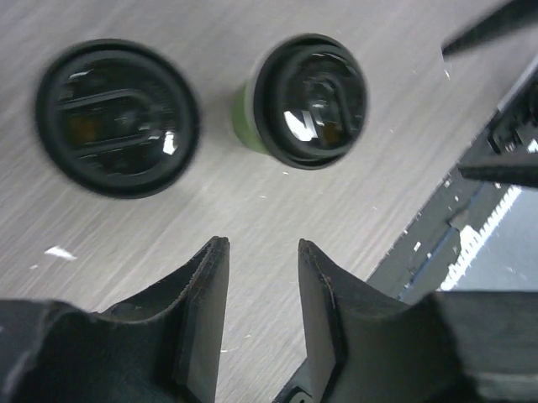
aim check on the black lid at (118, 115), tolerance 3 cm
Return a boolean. false
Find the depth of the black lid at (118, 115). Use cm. 17 cm
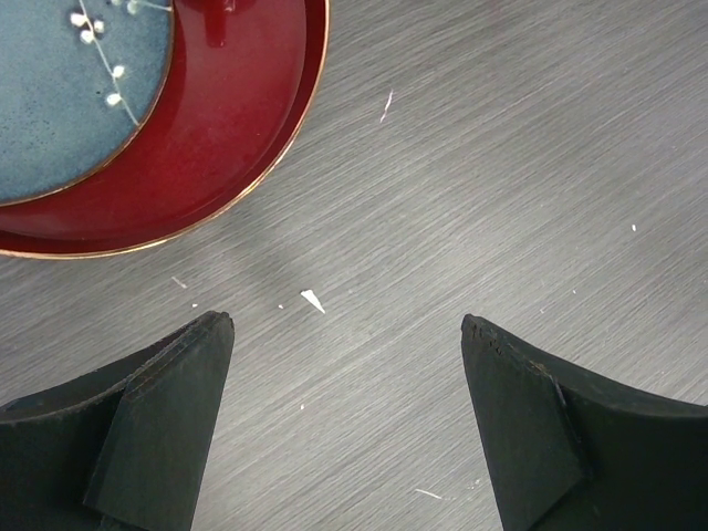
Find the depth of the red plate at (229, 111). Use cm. 28 cm
